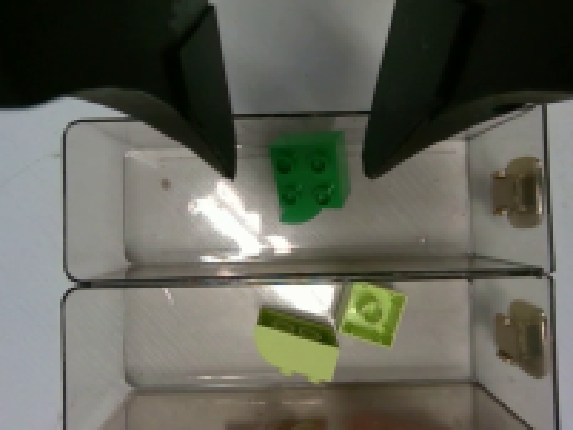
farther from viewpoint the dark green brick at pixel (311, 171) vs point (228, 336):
Point (228, 336).
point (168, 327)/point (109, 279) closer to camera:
Point (109, 279).
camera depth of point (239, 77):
22.5 cm.
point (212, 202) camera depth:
22.4 cm.
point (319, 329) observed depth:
20.9 cm.
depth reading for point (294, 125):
17.4 cm.
